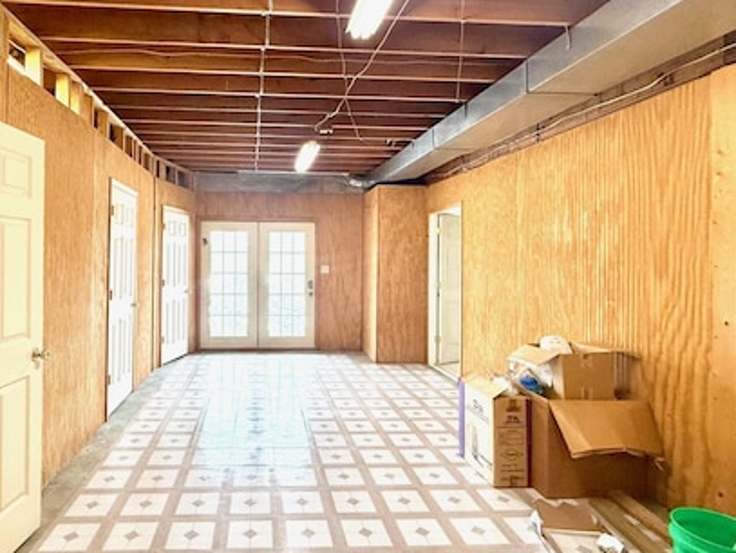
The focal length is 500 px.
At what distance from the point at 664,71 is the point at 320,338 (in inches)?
214

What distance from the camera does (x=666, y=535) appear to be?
278 centimetres

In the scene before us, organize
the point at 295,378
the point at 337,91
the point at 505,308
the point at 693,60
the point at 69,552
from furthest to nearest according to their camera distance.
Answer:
the point at 295,378, the point at 505,308, the point at 337,91, the point at 693,60, the point at 69,552

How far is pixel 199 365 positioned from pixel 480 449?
3.86m

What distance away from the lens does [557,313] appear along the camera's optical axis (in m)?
3.98

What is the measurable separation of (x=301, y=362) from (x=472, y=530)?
4026mm

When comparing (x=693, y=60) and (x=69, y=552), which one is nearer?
(x=69, y=552)

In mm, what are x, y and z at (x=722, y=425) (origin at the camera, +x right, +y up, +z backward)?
(1618, -688, -2714)

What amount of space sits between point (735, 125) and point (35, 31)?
3569 mm

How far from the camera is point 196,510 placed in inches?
106

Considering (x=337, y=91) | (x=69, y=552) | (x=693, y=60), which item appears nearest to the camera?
(x=69, y=552)

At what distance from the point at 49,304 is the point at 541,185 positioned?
3.61 m

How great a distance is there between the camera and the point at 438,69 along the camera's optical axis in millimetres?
3335

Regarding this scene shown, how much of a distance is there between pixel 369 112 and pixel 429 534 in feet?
9.89

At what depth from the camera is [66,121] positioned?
9.49 feet

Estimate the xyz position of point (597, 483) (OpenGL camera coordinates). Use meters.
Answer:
(1.25, -1.16, -3.17)

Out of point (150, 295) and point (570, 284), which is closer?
point (570, 284)

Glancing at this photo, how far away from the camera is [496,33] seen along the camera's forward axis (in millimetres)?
3033

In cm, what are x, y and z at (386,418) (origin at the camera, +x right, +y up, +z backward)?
(11, -120, -445)

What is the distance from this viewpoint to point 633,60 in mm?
2737

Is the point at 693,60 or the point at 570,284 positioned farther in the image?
the point at 570,284

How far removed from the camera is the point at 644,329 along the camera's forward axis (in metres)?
3.18

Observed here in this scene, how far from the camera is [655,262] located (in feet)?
10.1
